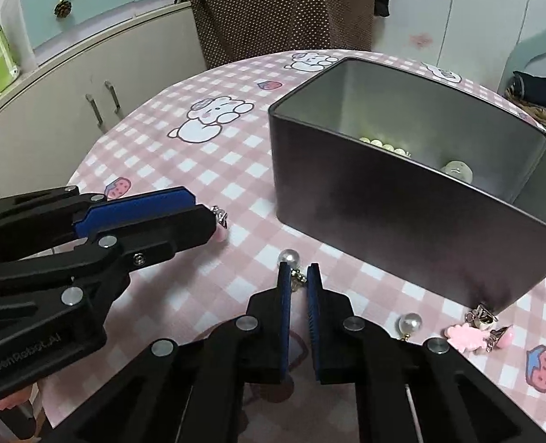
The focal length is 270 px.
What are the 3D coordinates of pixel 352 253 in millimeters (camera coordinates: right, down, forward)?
(40, 16, 135)

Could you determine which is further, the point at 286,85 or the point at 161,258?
the point at 286,85

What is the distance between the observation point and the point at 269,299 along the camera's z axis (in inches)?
3.80

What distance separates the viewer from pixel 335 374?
67 millimetres

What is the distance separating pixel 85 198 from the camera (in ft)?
0.347

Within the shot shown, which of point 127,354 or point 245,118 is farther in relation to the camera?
point 245,118

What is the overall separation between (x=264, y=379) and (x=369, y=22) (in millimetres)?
1148

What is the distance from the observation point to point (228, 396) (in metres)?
0.055

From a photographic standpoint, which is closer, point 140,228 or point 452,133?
point 140,228

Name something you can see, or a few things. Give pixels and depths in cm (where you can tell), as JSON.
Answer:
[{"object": "brown dotted bag", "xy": [286, 4], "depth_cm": 58.0}, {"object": "open grey tin box", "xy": [383, 198], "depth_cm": 9.8}, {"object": "pearl strand", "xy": [385, 146]}]

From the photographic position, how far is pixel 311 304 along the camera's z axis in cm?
9.6

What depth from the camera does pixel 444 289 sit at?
4.39 inches

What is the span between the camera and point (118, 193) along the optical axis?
7.06 inches

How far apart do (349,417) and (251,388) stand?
1.69 inches

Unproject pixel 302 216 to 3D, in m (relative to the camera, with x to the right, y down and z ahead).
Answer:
(0.015, -0.002, 0.138)

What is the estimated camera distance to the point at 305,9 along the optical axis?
563mm

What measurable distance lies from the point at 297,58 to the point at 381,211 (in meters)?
0.314

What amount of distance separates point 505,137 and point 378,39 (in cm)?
139.7
